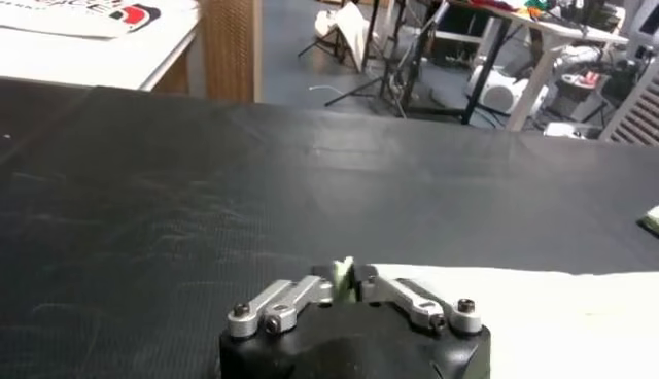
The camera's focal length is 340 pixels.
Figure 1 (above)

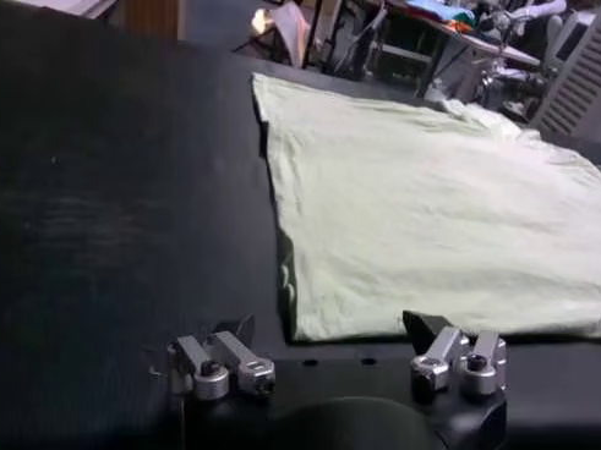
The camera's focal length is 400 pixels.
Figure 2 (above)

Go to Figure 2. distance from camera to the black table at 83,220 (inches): 10.4
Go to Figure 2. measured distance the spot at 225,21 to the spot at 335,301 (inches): 176.6
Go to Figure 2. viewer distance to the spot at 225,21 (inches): 162.5
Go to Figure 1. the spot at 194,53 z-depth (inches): 34.5
